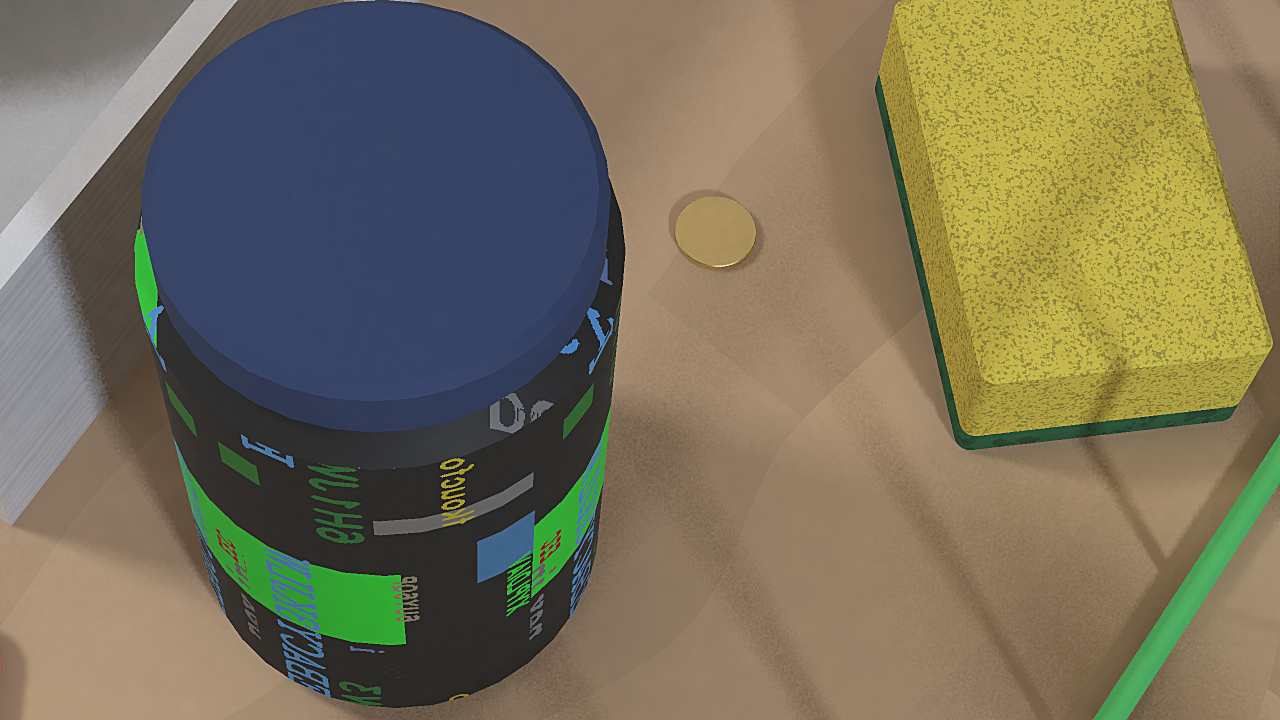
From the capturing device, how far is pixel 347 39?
0.419 meters

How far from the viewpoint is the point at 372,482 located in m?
0.410

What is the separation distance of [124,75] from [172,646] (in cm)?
13.8

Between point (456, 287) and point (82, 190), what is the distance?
111 mm

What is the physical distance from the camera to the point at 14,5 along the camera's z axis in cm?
58.2

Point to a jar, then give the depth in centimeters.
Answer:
(386, 343), 39.4 centimeters

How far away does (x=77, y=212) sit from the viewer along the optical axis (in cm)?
48.0

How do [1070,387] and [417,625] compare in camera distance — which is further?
[1070,387]

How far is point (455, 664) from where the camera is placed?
49.0 cm

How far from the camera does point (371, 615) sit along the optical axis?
0.462 meters

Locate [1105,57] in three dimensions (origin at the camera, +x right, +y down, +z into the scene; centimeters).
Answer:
(10.1, -6.6, 55.3)

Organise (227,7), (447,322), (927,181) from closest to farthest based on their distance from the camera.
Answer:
(447,322)
(227,7)
(927,181)

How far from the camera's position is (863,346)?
1.824 feet

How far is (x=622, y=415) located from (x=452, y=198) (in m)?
0.146

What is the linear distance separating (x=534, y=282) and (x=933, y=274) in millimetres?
169

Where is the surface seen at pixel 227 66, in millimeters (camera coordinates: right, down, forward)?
(-68, -48, 416)

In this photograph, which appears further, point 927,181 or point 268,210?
point 927,181

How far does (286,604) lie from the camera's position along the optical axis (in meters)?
0.469
